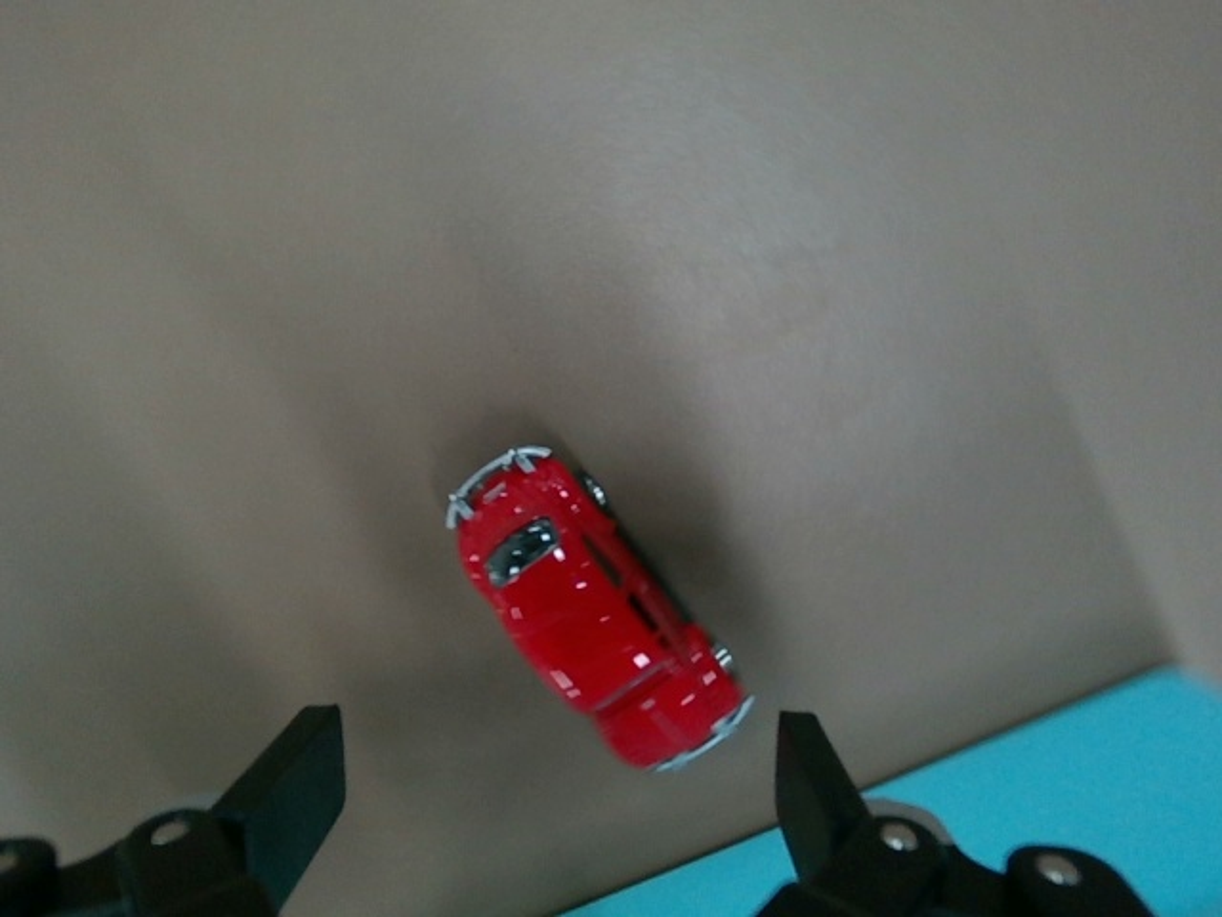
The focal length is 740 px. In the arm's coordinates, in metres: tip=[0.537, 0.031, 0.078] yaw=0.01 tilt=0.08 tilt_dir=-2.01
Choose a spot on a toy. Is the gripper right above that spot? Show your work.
Toy: at (590, 610)
Spot straight below the gripper: (582, 638)
Gap right in the picture ≈ 0.003 m
Gap up in the picture ≈ 0.008 m
Picture right, in the arm's axes = (cos(yaw), sin(yaw)) = (cos(0.01), sin(0.01)) = (1.000, 0.010)
Picture up, in the arm's axes = (-sin(yaw), cos(yaw)) = (-0.010, 1.000)
Move = gap right * picture right + gap up * picture up = 0.003 * (1.000, 0.010) + 0.008 * (-0.010, 1.000) = (0.003, 0.008) m
Goal = tip + move = (0.537, 0.031) + (0.003, 0.008) = (0.540, 0.039) m
Distance to move = sqrt(0.003^2 + 0.008^2) = 0.009 m
Lined up (within 0.02 m)? 0.009 < 0.02, so yes
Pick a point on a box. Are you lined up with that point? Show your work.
Box: at (1108, 765)
Spot straight below the gripper: (582, 638)
Gap right in the picture ≈ 0.174 m
Gap up in the picture ≈ -0.061 m
Picture right, in the arm's axes = (cos(yaw), sin(yaw)) = (cos(0.01), sin(0.01)) = (1.000, 0.010)
Picture up, in the arm's axes = (-sin(yaw), cos(yaw)) = (-0.010, 1.000)
Move = gap right * picture right + gap up * picture up = 0.174 * (1.000, 0.010) + (-0.061) * (-0.010, 1.000) = (0.175, -0.059) m
Goal = tip + move = (0.537, 0.031) + (0.175, -0.059) = (0.712, -0.028) m
Distance to move = sqrt(0.175^2 + (-0.059)^2) = 0.185 m
Lined up (within 0.02 m)? 0.185 >= 0.02, so no
